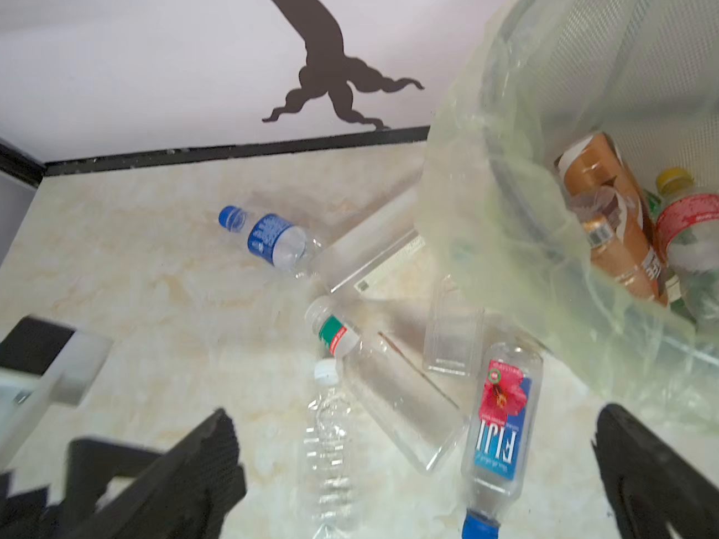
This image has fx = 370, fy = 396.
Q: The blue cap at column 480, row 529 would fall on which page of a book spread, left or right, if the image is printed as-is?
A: right
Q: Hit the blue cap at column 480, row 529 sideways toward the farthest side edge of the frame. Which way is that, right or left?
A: left
